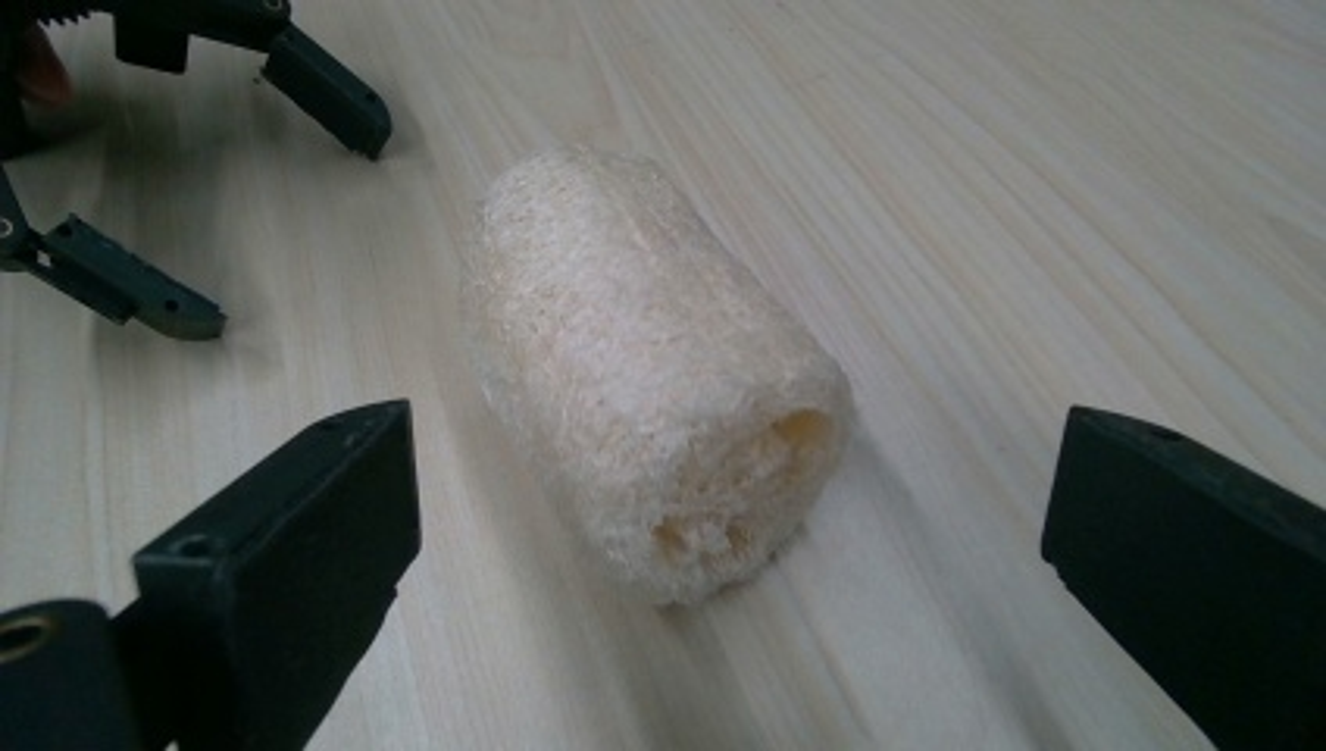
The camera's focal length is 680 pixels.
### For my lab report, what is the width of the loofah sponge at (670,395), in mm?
55 mm

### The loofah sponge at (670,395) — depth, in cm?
11.4 cm

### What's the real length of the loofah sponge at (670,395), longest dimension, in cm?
9.6 cm

